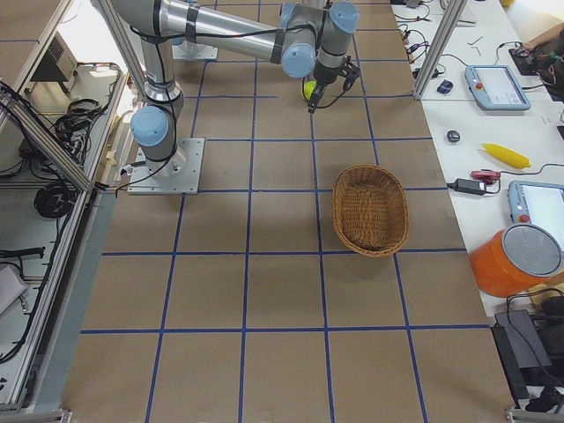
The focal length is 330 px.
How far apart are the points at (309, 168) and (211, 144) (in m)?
0.404
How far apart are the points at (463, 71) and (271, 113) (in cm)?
99.0
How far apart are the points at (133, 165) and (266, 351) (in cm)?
81.9
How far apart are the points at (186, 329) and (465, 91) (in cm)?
156.9
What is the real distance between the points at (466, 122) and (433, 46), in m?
0.412
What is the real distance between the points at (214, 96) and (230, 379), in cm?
110.0
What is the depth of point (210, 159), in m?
1.259
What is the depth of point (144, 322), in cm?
95.8
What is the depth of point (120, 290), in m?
1.004
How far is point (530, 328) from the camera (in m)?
0.931
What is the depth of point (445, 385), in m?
0.871
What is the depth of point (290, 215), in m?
1.130
